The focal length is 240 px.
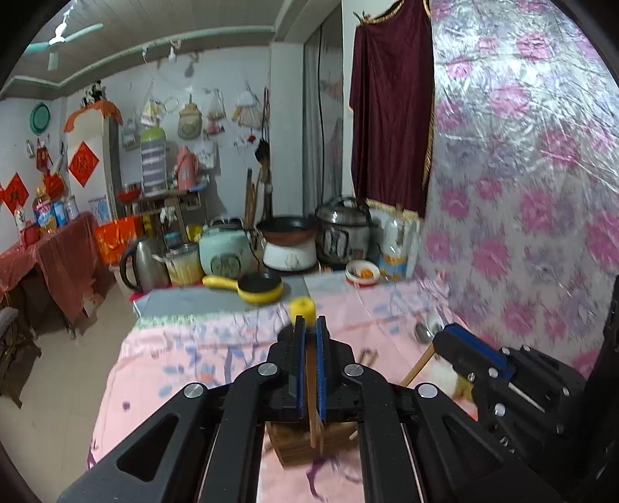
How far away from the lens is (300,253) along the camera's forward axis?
93.1 cm

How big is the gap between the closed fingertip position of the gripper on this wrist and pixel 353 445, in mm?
358

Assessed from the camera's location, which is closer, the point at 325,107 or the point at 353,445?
the point at 353,445

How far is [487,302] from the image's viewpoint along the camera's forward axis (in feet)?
1.752

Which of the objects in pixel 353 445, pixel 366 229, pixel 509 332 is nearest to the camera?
pixel 353 445

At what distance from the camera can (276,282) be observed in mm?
791

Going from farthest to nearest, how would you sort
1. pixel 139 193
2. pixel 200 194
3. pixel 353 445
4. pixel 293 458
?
pixel 200 194 → pixel 139 193 → pixel 353 445 → pixel 293 458

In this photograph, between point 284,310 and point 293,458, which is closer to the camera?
point 293,458

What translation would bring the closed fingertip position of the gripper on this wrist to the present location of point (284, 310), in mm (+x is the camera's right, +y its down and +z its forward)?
(-77, 101, 550)

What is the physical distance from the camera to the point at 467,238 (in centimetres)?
58.0

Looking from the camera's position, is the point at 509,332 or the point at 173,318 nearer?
the point at 509,332

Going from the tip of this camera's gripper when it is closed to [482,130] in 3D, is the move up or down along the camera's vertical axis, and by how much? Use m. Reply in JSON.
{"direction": "up", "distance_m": 0.379}

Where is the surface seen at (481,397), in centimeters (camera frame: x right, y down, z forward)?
(8.8, 6.9, 8.5)

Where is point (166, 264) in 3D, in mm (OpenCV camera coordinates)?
(-581, 3, 837)

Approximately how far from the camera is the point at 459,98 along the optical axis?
446 mm

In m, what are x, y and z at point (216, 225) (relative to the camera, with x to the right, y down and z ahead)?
(-0.386, -0.154, 0.909)

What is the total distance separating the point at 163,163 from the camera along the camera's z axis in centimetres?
164.0

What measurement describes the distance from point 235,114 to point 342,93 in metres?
1.088

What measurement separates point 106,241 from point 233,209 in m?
1.325

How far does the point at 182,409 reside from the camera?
56 mm

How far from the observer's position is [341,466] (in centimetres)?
29.6

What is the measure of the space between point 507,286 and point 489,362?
54.0 cm

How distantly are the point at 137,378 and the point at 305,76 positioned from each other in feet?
8.161

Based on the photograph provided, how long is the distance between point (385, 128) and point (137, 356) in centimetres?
119.8

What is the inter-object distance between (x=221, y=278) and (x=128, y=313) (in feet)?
4.199

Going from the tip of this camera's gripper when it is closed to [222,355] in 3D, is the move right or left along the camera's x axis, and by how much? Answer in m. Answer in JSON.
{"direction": "left", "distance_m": 0.220}

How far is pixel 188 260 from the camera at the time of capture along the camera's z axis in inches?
33.24
